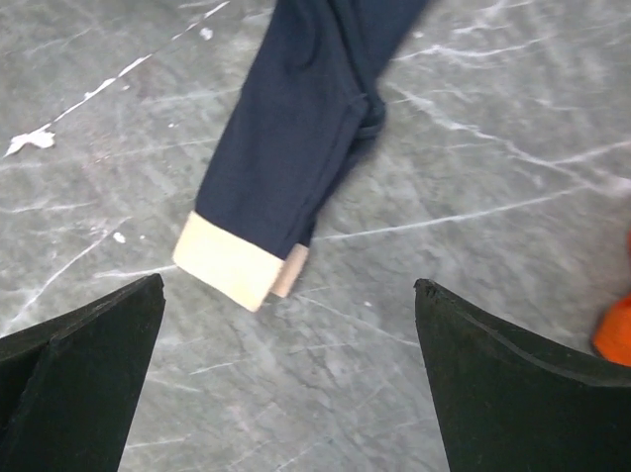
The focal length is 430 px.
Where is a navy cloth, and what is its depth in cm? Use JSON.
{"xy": [307, 118], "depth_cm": 24.5}
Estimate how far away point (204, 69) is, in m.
0.268
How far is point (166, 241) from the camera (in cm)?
28.5
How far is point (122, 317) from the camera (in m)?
0.117
